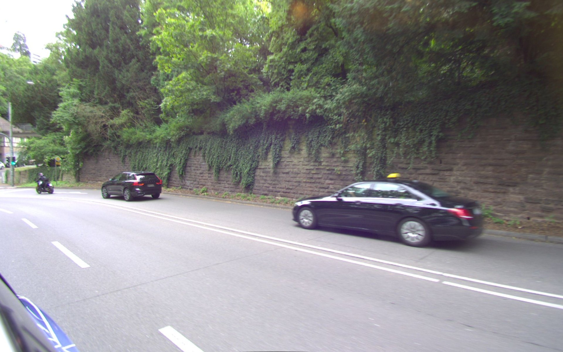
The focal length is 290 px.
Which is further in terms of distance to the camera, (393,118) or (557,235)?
(393,118)

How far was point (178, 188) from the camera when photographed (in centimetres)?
2095

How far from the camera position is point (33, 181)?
3283cm

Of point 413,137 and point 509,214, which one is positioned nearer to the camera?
point 509,214

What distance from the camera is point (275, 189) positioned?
14.4 metres

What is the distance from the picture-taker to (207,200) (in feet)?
55.3

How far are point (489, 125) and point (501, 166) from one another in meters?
1.19

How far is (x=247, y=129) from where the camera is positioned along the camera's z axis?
52.3 feet

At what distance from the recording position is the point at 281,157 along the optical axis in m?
14.1

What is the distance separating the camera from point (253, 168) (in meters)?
15.4

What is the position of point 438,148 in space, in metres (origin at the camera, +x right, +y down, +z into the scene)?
(5.11, -0.81, 9.24)

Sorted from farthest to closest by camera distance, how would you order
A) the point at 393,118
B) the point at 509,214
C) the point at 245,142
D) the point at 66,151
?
the point at 66,151
the point at 245,142
the point at 393,118
the point at 509,214

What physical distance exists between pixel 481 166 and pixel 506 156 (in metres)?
0.64

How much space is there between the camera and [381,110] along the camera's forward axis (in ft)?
35.2

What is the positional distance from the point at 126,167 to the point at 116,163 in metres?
1.60

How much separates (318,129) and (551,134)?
7.35 metres

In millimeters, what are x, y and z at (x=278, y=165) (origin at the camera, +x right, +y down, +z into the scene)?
(72, -479, 14346)

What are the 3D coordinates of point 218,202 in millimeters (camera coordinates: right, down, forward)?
(-3189, 1443, 15916)

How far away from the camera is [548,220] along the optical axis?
7.37m

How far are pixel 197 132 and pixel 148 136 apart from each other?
5.84 meters

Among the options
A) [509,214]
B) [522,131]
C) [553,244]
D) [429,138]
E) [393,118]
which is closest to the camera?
[509,214]

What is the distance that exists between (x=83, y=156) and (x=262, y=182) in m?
22.1

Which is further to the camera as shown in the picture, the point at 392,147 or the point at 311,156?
the point at 311,156
